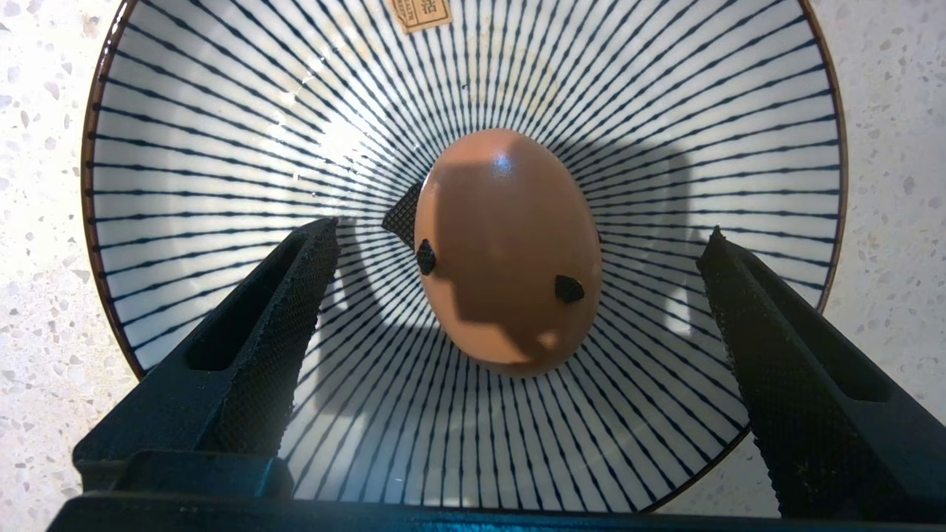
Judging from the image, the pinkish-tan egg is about 0.057 m long.
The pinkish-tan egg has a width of 0.040 m.
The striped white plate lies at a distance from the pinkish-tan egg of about 0.086 m.
